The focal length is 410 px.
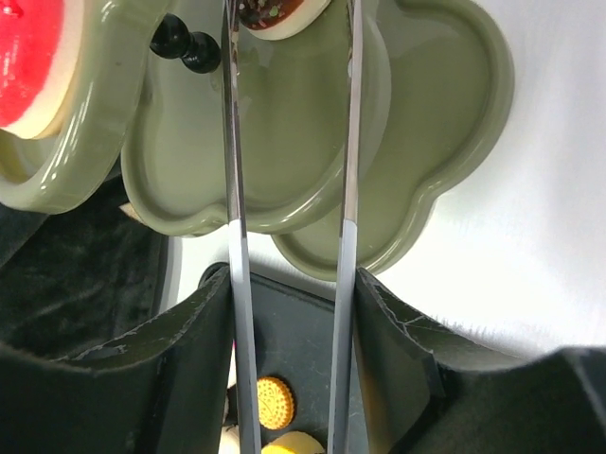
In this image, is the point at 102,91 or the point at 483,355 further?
the point at 102,91

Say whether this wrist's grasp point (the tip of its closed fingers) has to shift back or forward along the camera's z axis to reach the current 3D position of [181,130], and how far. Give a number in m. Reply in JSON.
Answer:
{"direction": "forward", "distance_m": 0.141}

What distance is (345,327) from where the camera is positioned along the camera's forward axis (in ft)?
0.432

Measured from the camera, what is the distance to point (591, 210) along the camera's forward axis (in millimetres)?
253

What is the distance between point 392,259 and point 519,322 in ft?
0.318

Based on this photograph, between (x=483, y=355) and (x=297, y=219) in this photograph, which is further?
(x=297, y=219)

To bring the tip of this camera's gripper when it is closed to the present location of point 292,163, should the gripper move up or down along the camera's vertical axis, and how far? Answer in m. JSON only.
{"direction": "up", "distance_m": 0.053}

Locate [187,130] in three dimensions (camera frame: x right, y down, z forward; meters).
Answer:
(-0.082, -0.069, 0.288)

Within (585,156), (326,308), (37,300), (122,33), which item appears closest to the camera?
(122,33)

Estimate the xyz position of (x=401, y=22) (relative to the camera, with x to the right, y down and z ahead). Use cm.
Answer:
(7.5, -15.7, 31.3)

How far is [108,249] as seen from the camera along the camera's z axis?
451mm

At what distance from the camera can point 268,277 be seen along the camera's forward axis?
412mm

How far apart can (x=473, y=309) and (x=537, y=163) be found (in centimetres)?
10.9

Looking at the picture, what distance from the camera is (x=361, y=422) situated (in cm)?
33.8

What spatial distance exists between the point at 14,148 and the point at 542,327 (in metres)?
0.312

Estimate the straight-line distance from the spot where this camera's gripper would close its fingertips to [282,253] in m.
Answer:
0.235

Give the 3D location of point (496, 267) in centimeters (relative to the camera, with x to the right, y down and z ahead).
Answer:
(13.4, 2.8, 28.4)

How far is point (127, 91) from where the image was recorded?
0.134 m

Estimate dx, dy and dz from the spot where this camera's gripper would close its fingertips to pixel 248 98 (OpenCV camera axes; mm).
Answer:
(-28, -93, 91)

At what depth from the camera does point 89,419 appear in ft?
0.155

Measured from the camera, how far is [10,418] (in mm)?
35

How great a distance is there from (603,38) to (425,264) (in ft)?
0.598

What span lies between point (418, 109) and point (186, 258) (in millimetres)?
321

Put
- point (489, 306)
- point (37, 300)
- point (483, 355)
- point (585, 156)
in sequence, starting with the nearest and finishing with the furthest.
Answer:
point (483, 355)
point (585, 156)
point (489, 306)
point (37, 300)

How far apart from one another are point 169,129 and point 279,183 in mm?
120

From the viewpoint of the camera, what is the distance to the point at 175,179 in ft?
0.951

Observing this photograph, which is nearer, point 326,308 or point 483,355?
point 483,355
